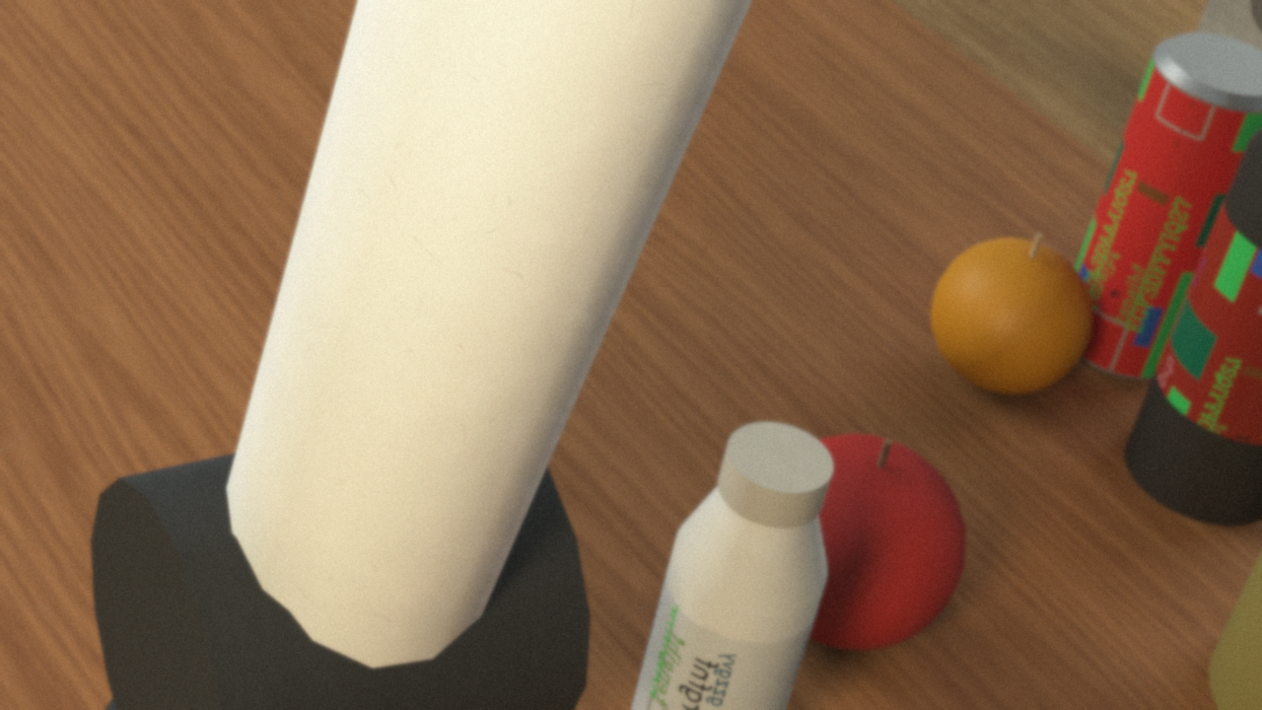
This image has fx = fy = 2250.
Between the bottle near (742, 580) and the can near (1165, 195), which is further from where the shot was taken? the can
the depth at the point at (1046, 122)? 1.059 meters
which one closer to camera, the point at (1046, 231) or the point at (1001, 329)? the point at (1001, 329)
Give me the range from the camera to the point at (103, 345). 0.802 meters
Looking at this photo, what's the depth of the point at (681, 512)? 0.787 meters
I want to know how far the point at (1001, 329) is from the bottle near (742, 580). 0.254 meters
Distance between the can near (1165, 195) and the point at (145, 430) please 0.385 meters
Which of the point at (145, 430) and the point at (533, 433) is at the greater distance from the camera? the point at (145, 430)
